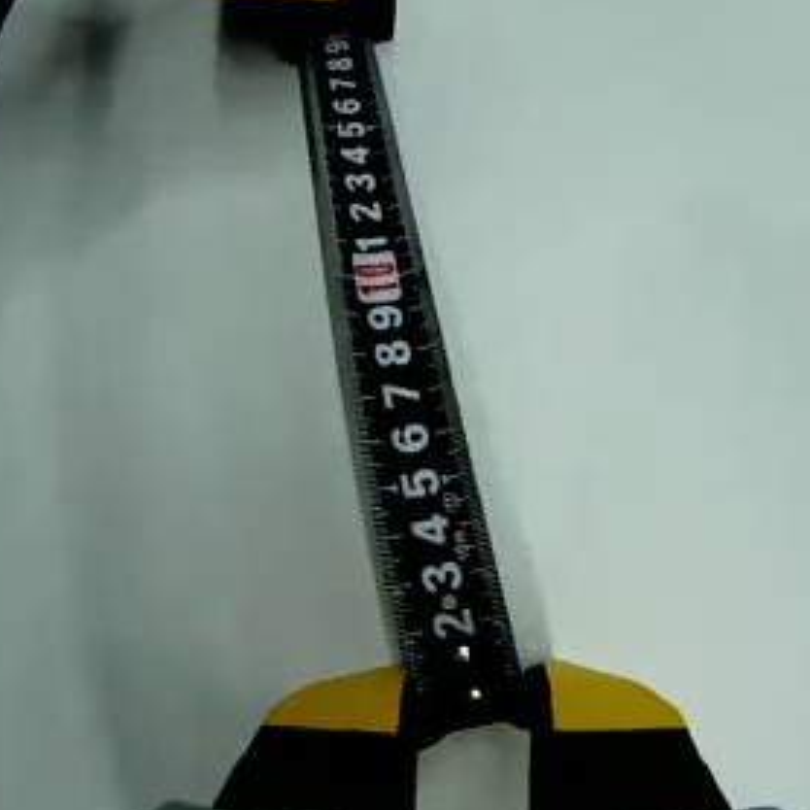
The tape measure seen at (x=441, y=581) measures 0.8 inches across.
